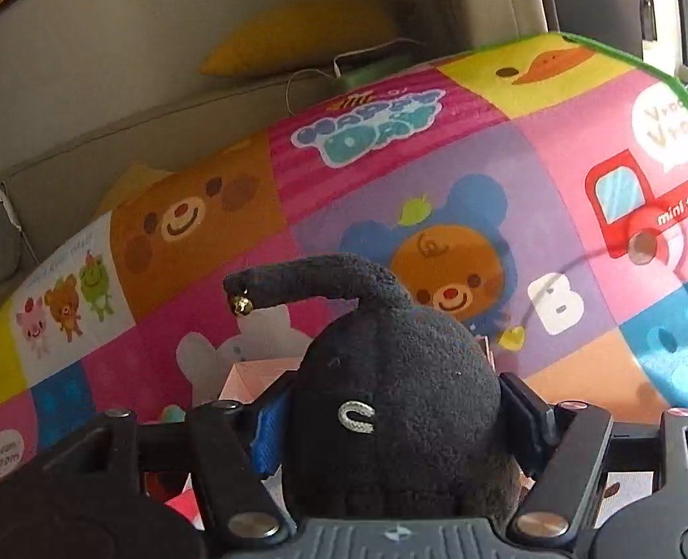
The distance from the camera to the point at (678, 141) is 30.3 cm.
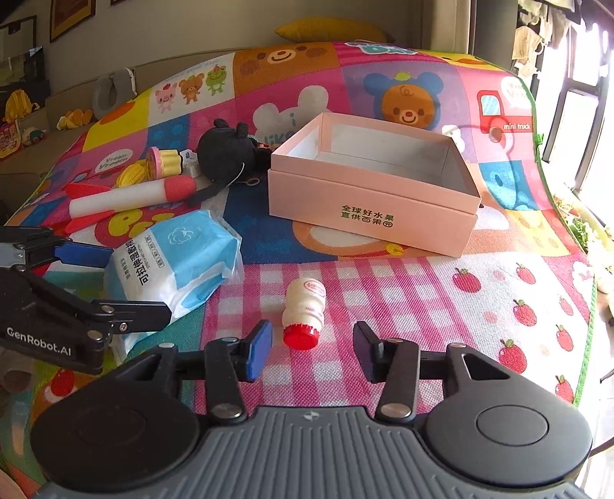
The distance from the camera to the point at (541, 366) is 16.1 cm.
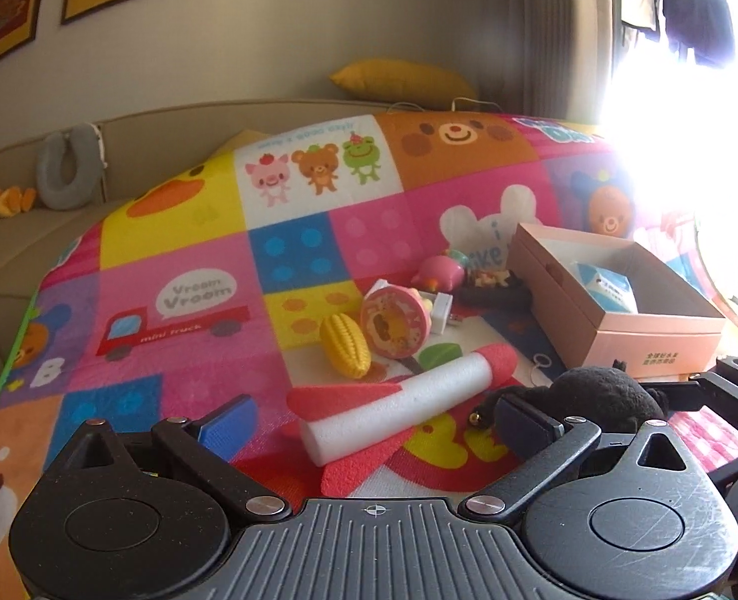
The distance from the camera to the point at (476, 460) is 20.5 cm.
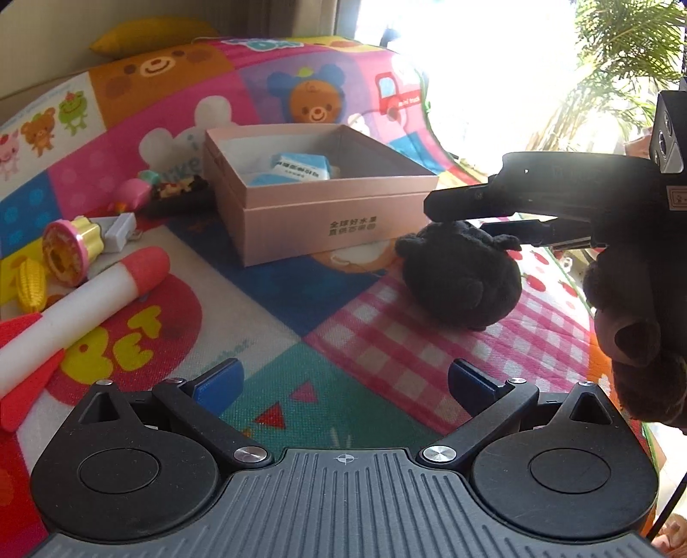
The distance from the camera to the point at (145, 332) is 18.0 cm.
